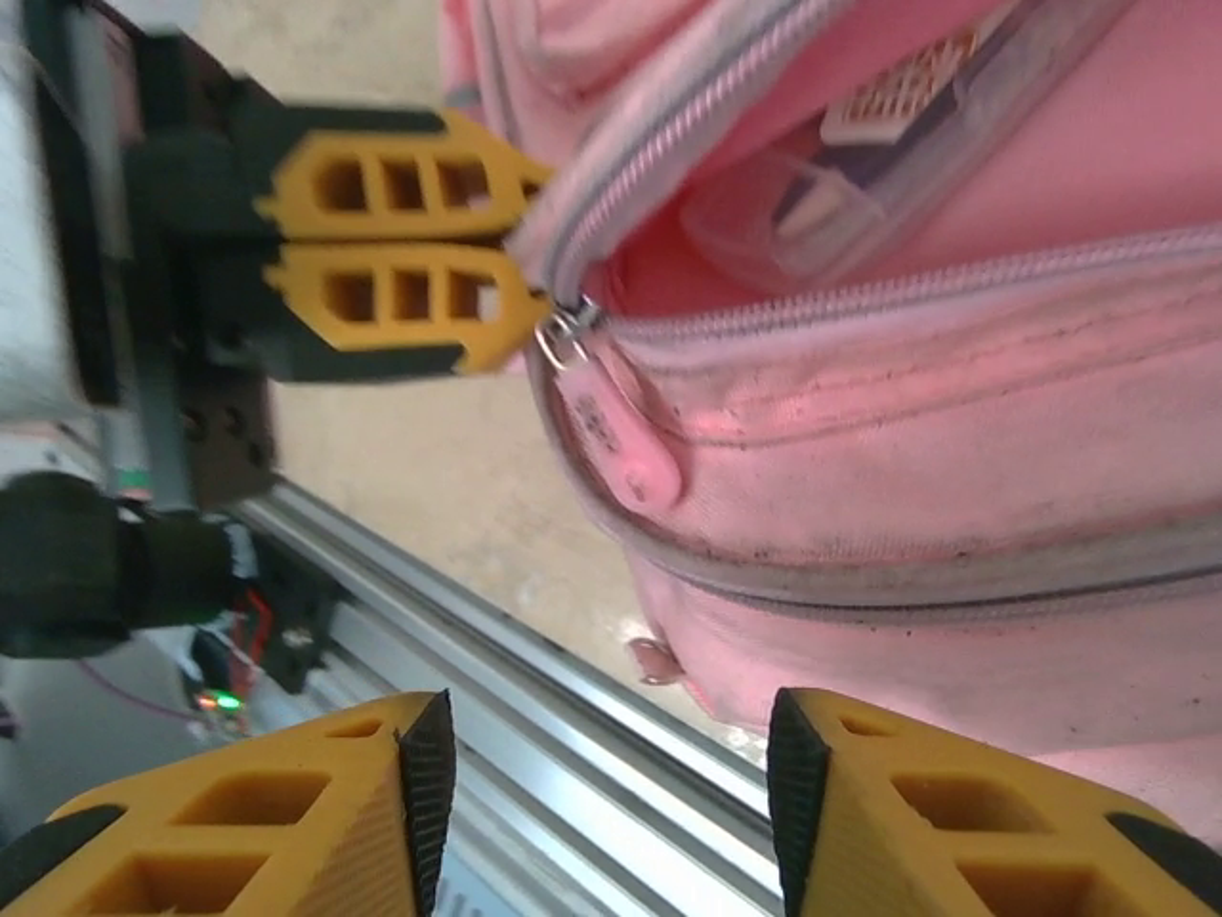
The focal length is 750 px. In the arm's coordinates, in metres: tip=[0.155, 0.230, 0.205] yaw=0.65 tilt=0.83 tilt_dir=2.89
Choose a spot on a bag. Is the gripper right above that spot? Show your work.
Bag: pixel (892, 447)
Going straight down, the gripper lands at: (939, 628)
Gap right in the picture ≈ 0.025 m (as if seen from straight overhead; perspective puts the point's pixel left of the landing spot)
Gap up in the picture ≈ 0.038 m
Picture right, in the arm's axes = (cos(yaw), sin(yaw)) = (cos(0.65), sin(0.65)) = (0.796, 0.605)
Picture up, in the arm's axes = (-sin(yaw), cos(yaw)) = (-0.605, 0.796)
Move = gap right · picture right + gap up · picture up = 0.025 · (0.796, 0.605) + 0.038 · (-0.605, 0.796) = (-0.003, 0.045) m
New position = tip + move = (0.155, 0.230) + (-0.003, 0.045) = (0.152, 0.275) m
Distance to move = √((-0.003)² + 0.045²) = 0.045 m
Lined up (within 0.02 m)? 0.045 ≥ 0.02, so no
